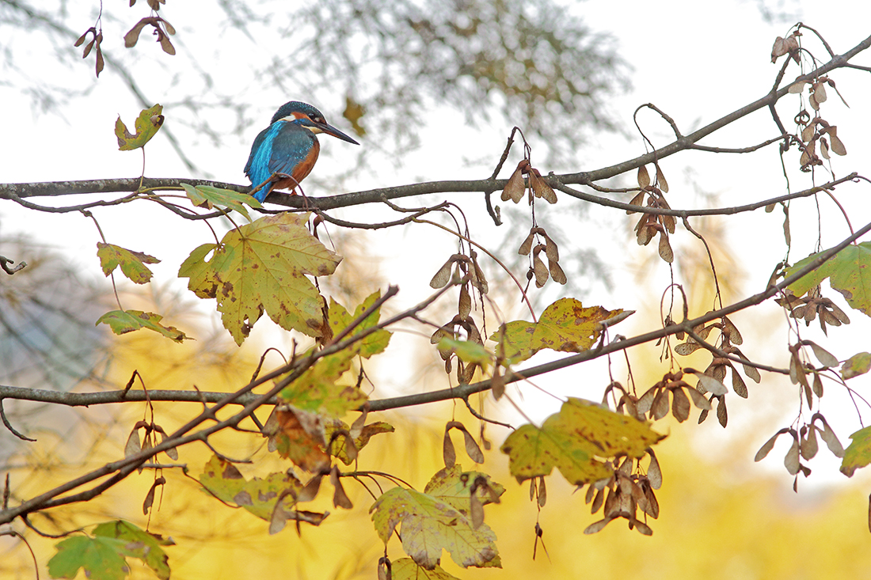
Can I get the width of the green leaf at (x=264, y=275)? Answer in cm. 12.6 cm.
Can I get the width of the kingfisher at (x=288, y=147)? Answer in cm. 6.8 cm.
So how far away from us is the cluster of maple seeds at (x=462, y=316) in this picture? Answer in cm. 90.4 cm.
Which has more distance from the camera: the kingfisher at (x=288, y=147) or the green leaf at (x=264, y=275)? The kingfisher.
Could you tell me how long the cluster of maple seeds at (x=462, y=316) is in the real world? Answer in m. 0.104 m.
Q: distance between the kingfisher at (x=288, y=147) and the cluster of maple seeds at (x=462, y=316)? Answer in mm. 405 mm.
